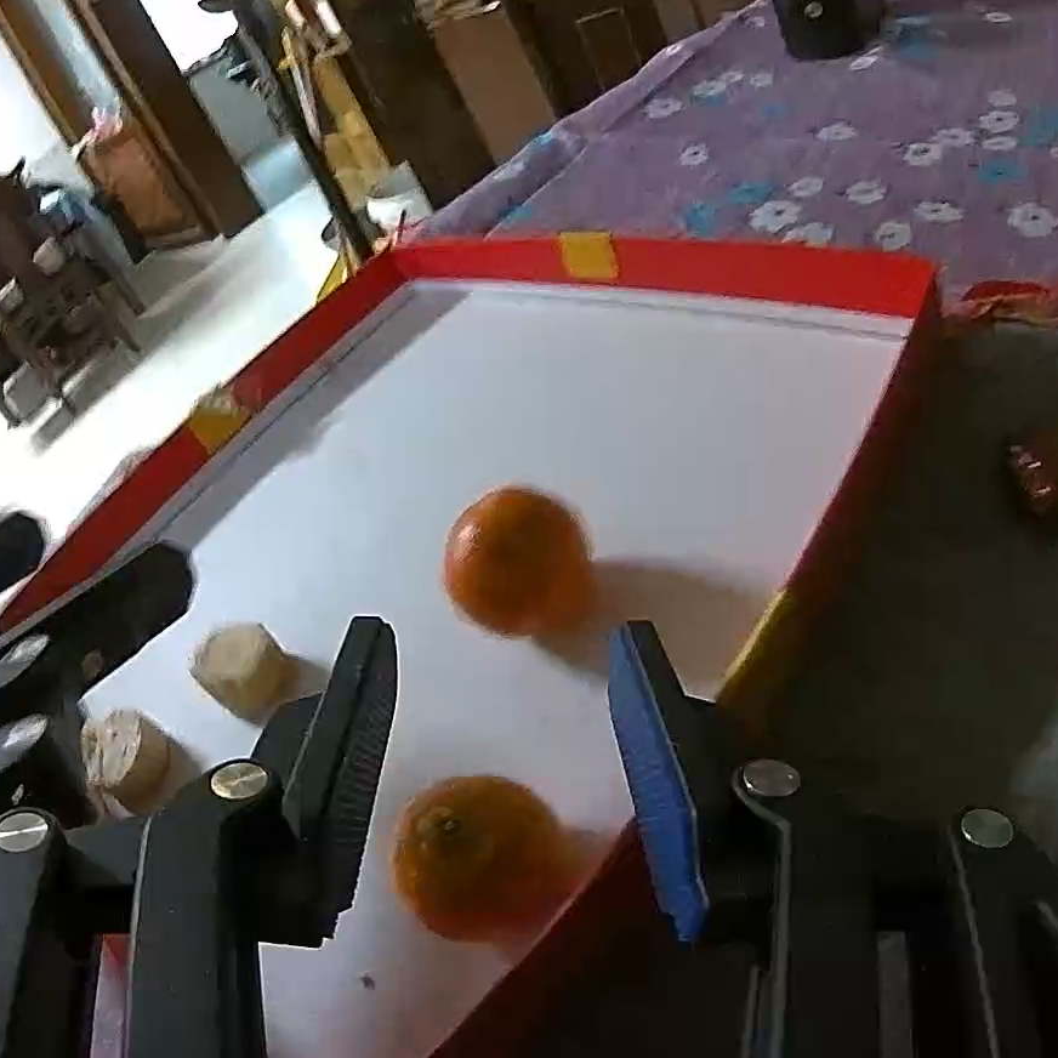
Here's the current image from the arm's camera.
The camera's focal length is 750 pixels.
The span of the orange @ (517, 545) from edge to edge is three centimetres.
In this photo, of the purple flowered cloth and the orange @ (517, 545), the one closer to the camera is the orange.
Taking depth into account, the purple flowered cloth @ (989, 140) and the orange @ (517, 545) are thirty-one centimetres apart.
